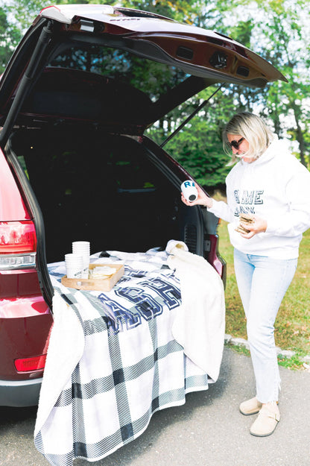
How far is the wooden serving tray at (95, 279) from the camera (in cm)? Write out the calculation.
Endpoints: (62, 277), (121, 277)
True size ≈ 36.3 cm
Size in pixels = 121 - 62 = 59 px
Focal length ≈ 420 px
Depth = focal length * true size / size in pixels = 420 * 36.3 / 59 = 258.4 cm
